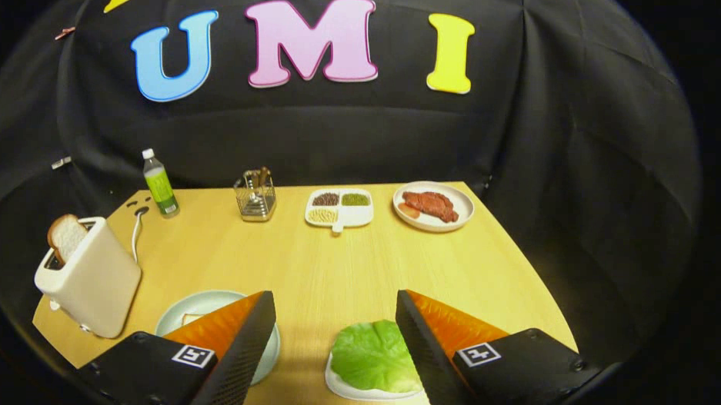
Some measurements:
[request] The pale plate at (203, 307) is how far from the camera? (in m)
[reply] 0.308 metres.
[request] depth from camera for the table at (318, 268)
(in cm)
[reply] 44.0 centimetres.
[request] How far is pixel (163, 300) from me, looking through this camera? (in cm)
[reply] That's 32.5 centimetres.
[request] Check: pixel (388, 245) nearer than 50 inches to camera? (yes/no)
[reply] yes
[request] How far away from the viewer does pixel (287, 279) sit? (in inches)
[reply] 16.3 inches, roughly.
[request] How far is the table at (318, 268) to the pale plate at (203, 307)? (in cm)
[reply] About 22.0 centimetres.
